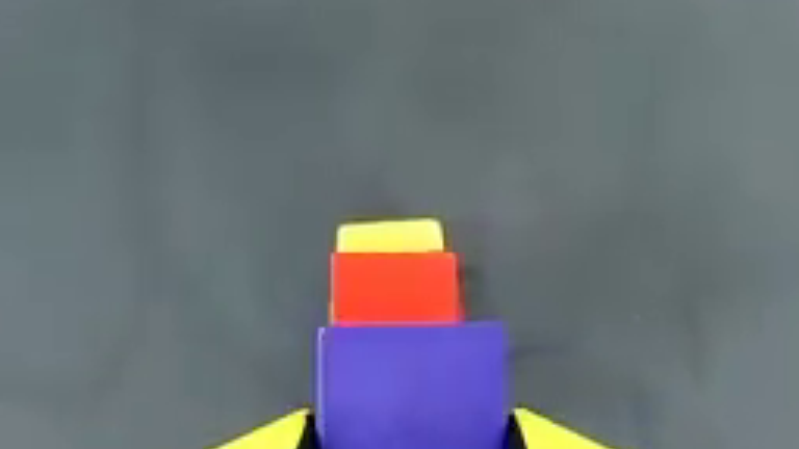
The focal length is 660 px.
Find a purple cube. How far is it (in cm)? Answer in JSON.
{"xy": [410, 403], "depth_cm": 10.7}
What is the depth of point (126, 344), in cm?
24.6
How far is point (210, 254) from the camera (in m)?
0.264
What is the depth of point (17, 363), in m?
0.234
